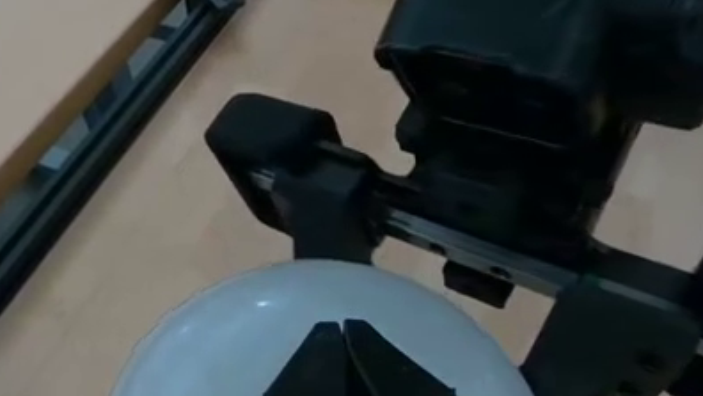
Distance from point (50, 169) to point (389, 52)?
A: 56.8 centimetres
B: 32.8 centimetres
B
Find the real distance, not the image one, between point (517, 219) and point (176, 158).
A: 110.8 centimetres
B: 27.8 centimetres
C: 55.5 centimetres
B
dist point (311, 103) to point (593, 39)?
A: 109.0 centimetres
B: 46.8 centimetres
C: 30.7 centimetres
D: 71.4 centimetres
C
